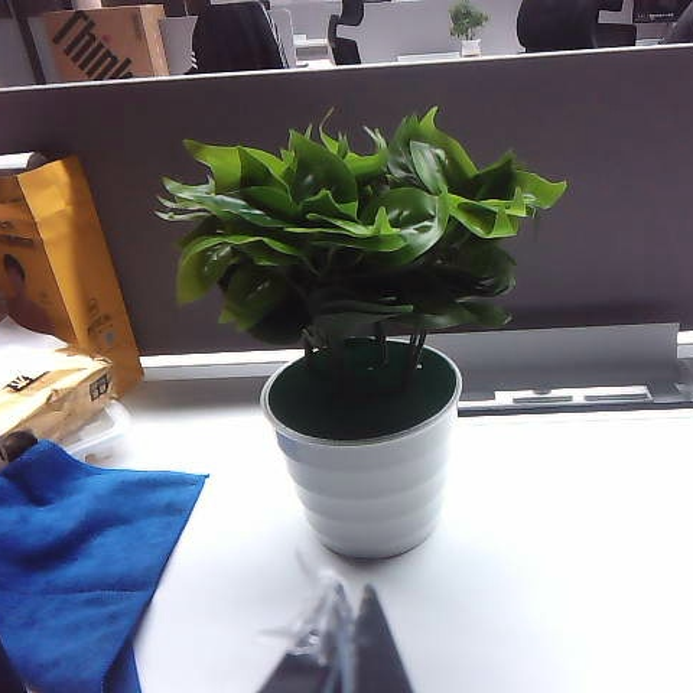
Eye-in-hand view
How far does the hand need to go straight ahead to be even with the potted plant at (335, 249)? Answer in cm. Digits only.
30
The potted plant at (335, 249), left or right of the fingertips, and how much? Answer in cm. Digits only. Use signs: + is right.
-4
How far in front of the end effector tip, along its axis, is the plant pot at (370, 491)? Answer in cm. Digits only.
31
